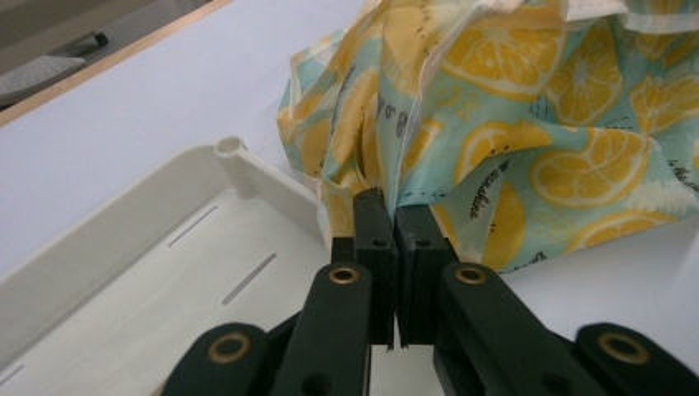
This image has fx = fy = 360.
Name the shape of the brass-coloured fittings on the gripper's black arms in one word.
Round
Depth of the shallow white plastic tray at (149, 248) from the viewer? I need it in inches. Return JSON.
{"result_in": 8.0}
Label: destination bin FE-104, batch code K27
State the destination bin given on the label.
The destination bin is FE-104.
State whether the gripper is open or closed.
Closed on the patterned material
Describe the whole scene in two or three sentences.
A black gripper is holding a crumpled piece of fabric-like material printed with yellow citrus slices on a light teal background. Below and to the left is a shallow white plastic tray with narrow slots in its base. Both are at a white work surface with a wood-toned edge.
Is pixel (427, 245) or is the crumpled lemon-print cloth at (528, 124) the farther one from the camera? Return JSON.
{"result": "crumpled lemon-print cloth at (528, 124)"}
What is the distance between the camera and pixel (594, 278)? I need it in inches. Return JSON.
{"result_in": 6.3}
